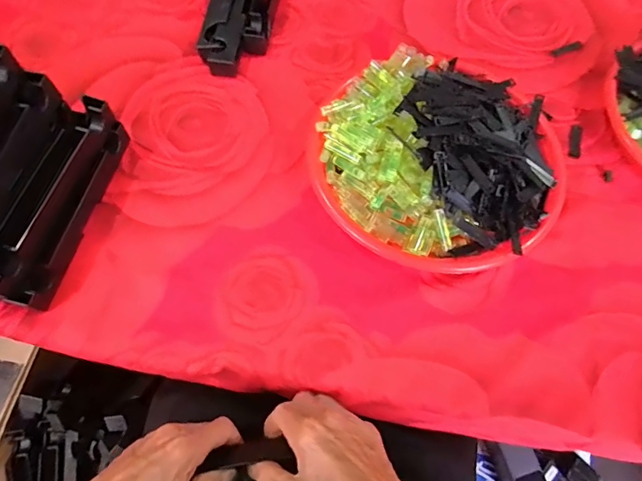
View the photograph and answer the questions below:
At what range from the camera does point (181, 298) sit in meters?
0.394

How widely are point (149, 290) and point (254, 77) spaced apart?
0.277m

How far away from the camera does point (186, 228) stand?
16.81 inches

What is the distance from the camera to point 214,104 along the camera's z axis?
48.8cm

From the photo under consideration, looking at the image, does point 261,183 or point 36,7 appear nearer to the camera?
point 261,183

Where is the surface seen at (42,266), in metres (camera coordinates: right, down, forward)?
(-0.243, 0.023, 0.373)

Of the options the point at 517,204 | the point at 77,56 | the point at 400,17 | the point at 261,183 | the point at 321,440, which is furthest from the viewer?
the point at 400,17

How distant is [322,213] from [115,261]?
20.4 cm

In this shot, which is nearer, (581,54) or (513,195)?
(513,195)

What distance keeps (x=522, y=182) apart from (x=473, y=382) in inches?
7.48

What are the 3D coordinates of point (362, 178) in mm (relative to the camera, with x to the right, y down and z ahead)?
(41, -62, 424)

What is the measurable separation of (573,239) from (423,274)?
156 mm

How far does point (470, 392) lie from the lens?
36.0 cm

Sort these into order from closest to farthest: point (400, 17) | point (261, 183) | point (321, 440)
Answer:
point (321, 440) < point (261, 183) < point (400, 17)

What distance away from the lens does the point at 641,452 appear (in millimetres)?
350

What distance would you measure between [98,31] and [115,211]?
256 mm

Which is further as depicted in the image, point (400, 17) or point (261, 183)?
point (400, 17)

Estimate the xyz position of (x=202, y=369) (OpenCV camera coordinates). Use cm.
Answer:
(-10.5, 11.4, 37.6)

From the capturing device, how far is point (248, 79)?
506mm

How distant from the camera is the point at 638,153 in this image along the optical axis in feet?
1.462

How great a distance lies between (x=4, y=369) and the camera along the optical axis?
656mm

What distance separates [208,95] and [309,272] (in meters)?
0.248

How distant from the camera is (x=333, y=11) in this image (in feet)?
1.838
